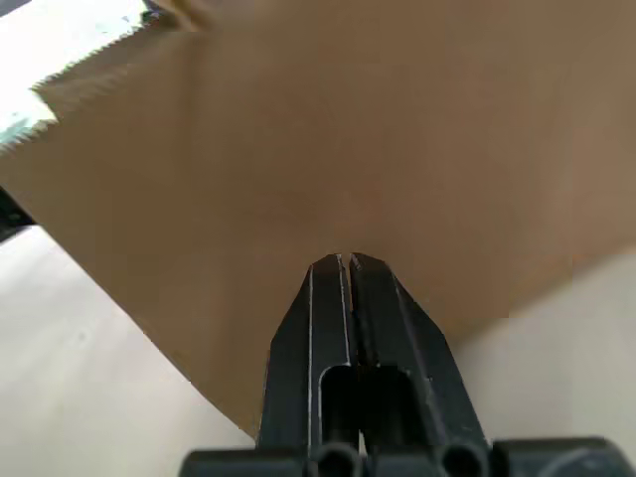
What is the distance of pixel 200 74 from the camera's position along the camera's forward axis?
0.261 feet

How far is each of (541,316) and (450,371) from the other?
0.10 metres

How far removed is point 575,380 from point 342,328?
10.3 cm

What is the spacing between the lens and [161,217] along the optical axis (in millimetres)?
91

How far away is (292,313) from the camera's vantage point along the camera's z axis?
0.07m

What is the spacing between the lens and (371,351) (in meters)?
0.06

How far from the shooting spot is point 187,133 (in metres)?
0.08

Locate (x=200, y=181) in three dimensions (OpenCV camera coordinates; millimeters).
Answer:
(-26, -13, 89)

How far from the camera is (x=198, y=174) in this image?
8.8 centimetres

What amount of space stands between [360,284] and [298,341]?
0.02 metres

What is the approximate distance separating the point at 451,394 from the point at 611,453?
20 mm

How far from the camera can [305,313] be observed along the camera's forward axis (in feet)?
0.24

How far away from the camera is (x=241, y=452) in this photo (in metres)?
0.05

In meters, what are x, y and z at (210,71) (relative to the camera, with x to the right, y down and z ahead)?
(-0.021, -0.034, 0.080)

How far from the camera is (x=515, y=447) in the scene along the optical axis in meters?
0.05

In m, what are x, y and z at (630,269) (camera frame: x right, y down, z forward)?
(0.116, 0.011, 0.142)
